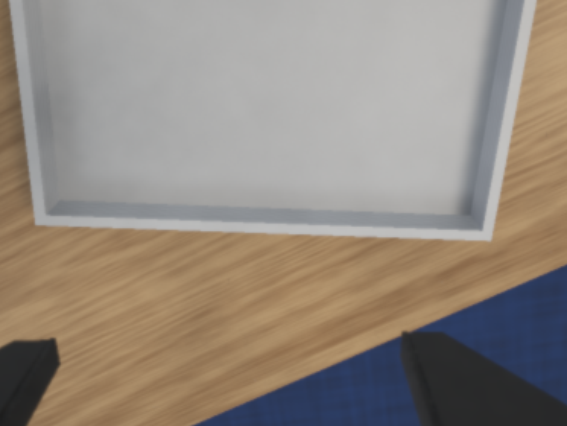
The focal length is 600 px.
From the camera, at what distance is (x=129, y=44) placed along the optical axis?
258 millimetres

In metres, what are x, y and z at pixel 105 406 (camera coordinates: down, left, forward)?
(0.107, 0.098, 0.335)

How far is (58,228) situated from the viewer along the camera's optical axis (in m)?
0.294

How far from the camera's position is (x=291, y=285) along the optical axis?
0.307 m

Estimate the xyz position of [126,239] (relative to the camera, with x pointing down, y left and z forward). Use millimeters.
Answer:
(13, 77, 296)

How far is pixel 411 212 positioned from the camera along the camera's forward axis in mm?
289

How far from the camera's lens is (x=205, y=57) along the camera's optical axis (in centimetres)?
26.0

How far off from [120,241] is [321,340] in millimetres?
117

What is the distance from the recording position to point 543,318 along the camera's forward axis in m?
0.318

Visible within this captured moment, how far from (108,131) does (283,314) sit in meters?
0.127

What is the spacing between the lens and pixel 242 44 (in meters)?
0.259

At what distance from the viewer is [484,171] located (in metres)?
0.274

